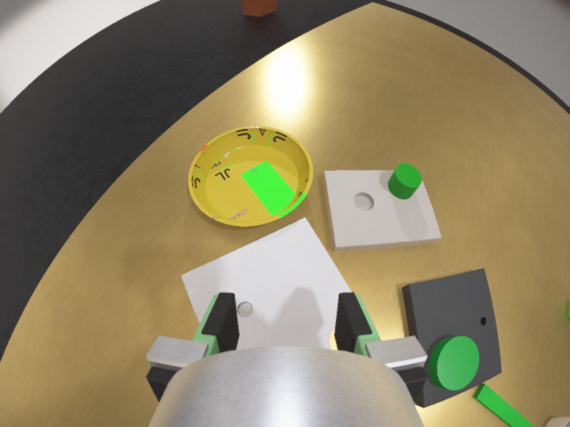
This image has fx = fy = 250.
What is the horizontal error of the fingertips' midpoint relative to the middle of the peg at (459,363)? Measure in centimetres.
Approx. 11.8 cm
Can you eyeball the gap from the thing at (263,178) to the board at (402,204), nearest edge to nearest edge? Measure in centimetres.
Approx. 1.2 cm
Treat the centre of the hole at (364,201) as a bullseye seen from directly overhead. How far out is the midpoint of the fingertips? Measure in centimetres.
Approx. 10.3 cm
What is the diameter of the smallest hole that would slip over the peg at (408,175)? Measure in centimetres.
Approx. 2.3 cm
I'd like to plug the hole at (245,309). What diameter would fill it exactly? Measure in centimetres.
Approx. 1.0 cm
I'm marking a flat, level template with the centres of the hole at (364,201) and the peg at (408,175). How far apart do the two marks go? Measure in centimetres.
Approx. 3.7 cm
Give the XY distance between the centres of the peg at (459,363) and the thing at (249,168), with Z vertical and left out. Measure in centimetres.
Approx. 20.4 cm
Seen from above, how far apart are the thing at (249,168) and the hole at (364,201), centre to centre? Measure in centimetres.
Approx. 9.0 cm
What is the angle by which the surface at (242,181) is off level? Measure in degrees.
Approx. 0°
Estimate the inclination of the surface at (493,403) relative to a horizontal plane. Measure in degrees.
Approx. 1°
